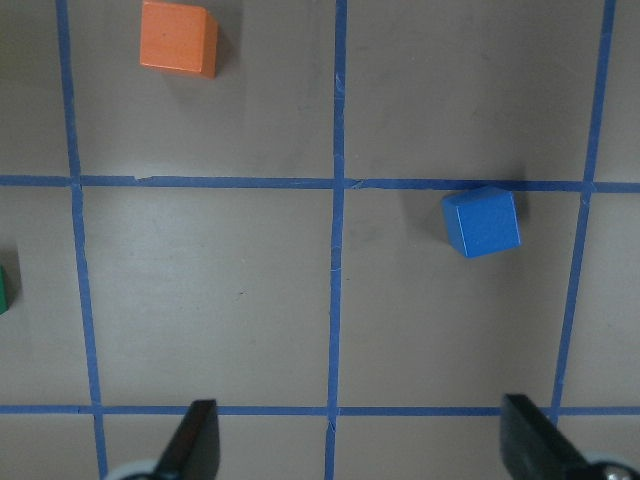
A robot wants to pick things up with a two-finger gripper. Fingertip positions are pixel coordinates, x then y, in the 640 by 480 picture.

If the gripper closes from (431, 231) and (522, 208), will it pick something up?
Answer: Yes

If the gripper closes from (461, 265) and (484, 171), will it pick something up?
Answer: Yes

